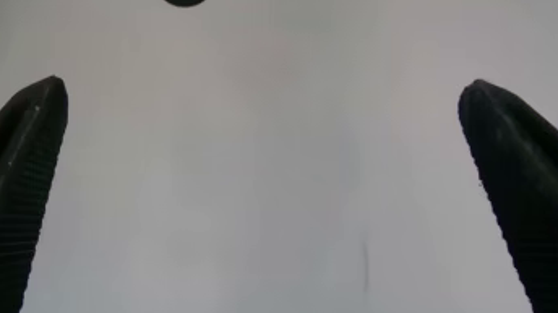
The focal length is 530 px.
Input: how far the point at [218, 289] from the point at [521, 167]
[A] 27 centimetres
[B] 74 centimetres
[C] 53 centimetres
[D] 38 centimetres
Output: [D] 38 centimetres
Input: The point at [521, 167] or the point at [536, 96]: which one is nearer the camera?
[A] the point at [536, 96]
[B] the point at [521, 167]
Output: [B] the point at [521, 167]
Input: If I'm looking through this camera, how far away is the point at [450, 81]?
[A] 55 centimetres
[B] 86 centimetres
Output: [A] 55 centimetres
Input: Depth of the point at [391, 12] from the viewer?
[A] 102 centimetres
[B] 18 centimetres
[C] 32 centimetres
[D] 57 centimetres
Output: [D] 57 centimetres
Input: Looking at this photo, what's the depth of the point at [218, 289]?
[A] 63 centimetres
[B] 22 centimetres
[C] 45 centimetres
[D] 32 centimetres
Output: [C] 45 centimetres
